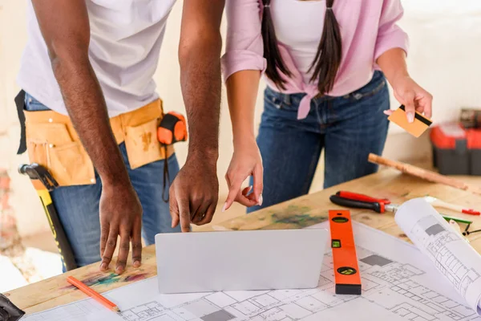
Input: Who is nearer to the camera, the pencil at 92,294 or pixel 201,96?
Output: the pencil at 92,294
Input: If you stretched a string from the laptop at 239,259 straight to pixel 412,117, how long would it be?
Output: 0.56 metres
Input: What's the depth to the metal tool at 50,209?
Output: 2.10 metres
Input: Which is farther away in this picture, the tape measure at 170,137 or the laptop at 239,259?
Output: the tape measure
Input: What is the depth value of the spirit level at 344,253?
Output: 1.76 metres
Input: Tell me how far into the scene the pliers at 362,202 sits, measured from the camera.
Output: 1.98 metres
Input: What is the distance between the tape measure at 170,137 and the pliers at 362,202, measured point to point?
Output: 0.53 metres
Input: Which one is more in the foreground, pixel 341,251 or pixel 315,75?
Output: pixel 341,251
